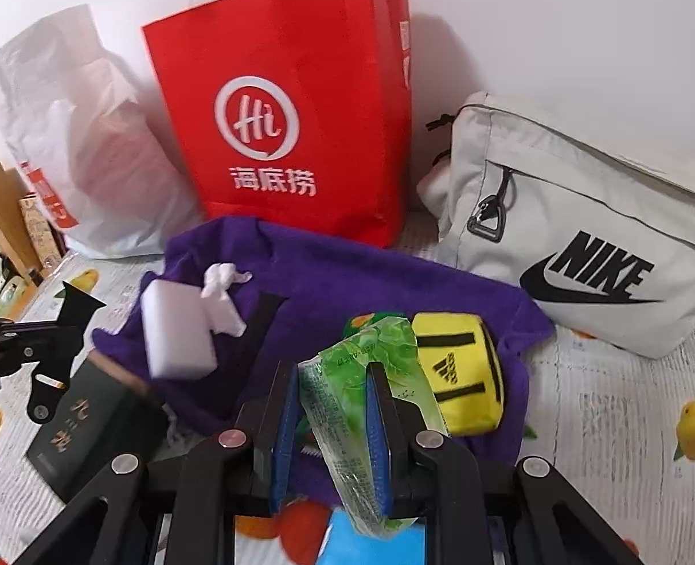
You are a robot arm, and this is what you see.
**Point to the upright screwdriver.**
I can't answer that: there isn't an upright screwdriver in the photo.

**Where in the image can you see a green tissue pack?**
x=358, y=408

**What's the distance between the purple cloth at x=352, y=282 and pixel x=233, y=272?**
Close to 122 mm.

